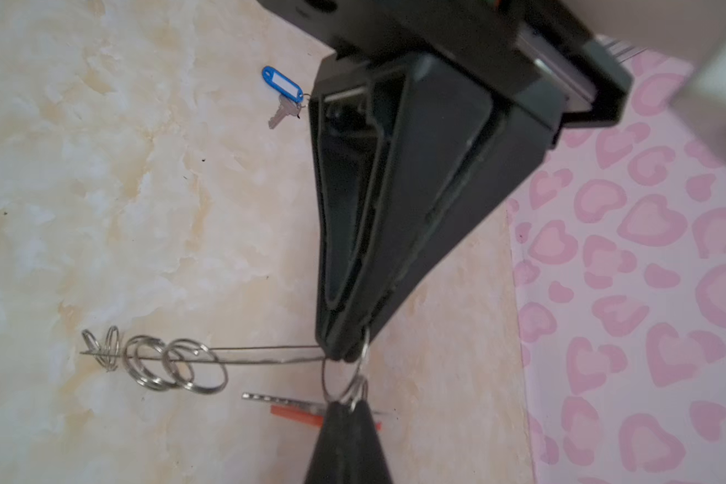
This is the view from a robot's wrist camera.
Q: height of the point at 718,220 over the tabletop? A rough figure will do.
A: 25 centimetres
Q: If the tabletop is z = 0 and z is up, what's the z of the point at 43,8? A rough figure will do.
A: 0 centimetres
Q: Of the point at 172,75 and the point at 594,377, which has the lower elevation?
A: the point at 172,75
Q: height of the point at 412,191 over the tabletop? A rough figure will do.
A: 23 centimetres
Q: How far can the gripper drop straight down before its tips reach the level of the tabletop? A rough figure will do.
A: 19 centimetres
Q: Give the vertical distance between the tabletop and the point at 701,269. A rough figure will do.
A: 22 centimetres
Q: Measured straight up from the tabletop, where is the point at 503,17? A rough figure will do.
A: 25 centimetres
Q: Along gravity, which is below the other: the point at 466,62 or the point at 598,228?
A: the point at 598,228
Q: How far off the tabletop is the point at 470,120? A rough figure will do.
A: 24 centimetres
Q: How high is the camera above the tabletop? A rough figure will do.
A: 28 centimetres
